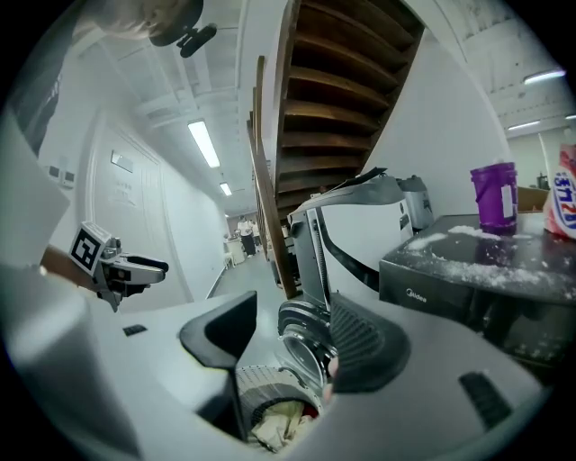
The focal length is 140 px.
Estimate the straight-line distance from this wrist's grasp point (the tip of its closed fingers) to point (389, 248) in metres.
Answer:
0.535

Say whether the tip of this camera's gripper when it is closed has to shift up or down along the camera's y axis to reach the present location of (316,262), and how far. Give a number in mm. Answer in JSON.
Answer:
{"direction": "down", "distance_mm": 128}

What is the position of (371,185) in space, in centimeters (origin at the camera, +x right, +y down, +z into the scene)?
(33.3, -18.3, 50.9)

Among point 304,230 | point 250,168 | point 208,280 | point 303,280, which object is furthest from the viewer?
point 250,168

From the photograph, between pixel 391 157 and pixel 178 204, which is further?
pixel 178 204

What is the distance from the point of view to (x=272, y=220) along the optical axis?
1.549 meters

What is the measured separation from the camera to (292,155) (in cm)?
132.2

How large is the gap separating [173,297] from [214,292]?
4.276ft

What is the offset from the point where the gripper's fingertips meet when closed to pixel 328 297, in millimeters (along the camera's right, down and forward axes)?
(207, 325, 588)

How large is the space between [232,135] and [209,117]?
583 mm

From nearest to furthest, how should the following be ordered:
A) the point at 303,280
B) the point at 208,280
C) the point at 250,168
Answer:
the point at 303,280 < the point at 208,280 < the point at 250,168

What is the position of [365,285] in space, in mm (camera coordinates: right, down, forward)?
(310, 236, 505)

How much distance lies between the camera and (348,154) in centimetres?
153.5

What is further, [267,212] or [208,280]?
[208,280]

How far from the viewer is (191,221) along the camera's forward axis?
210.5 cm

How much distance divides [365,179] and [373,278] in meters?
0.467

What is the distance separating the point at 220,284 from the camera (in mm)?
2608

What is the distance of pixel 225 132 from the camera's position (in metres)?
1.800

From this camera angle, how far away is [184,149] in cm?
180.2

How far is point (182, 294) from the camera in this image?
4.127 ft

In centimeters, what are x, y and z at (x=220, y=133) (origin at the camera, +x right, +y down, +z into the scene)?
(-114.3, -154.6, 177.8)

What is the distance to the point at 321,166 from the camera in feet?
4.727

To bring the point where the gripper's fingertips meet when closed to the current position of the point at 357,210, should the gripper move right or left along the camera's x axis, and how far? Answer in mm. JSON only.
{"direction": "right", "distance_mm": 265}

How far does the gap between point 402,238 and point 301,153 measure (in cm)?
122.4

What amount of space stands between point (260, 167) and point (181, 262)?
159.7cm

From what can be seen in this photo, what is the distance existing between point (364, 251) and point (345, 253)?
8.4cm

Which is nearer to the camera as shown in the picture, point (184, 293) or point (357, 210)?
point (357, 210)
